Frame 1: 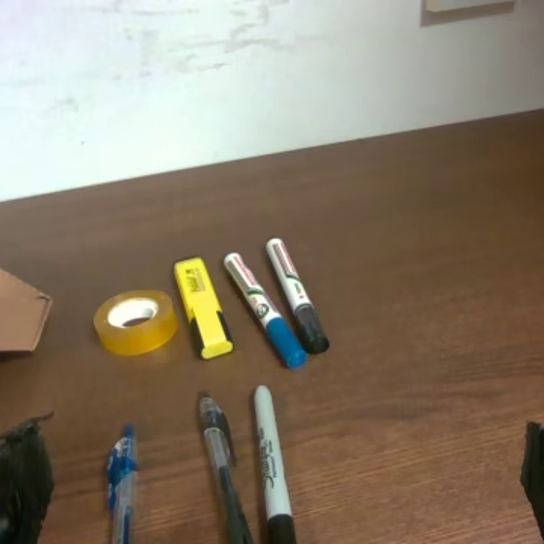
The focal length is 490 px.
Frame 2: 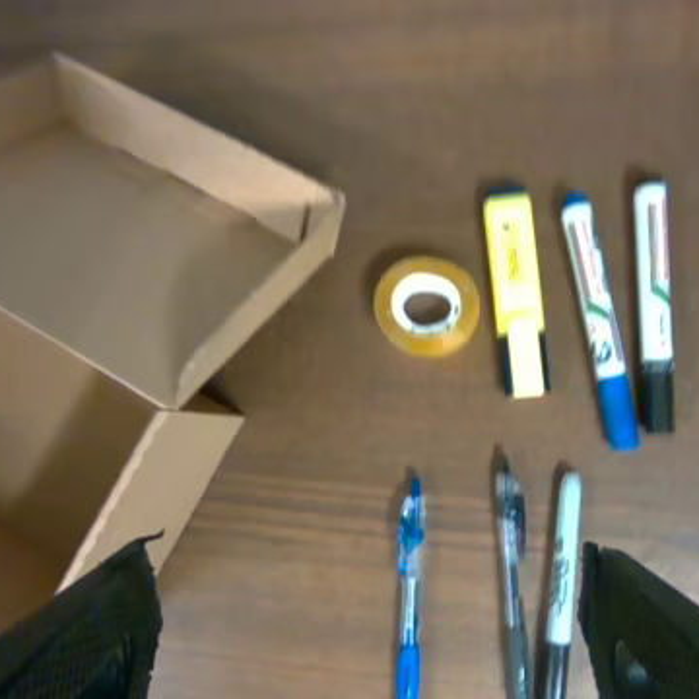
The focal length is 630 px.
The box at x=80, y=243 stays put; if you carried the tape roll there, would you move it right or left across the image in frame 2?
left
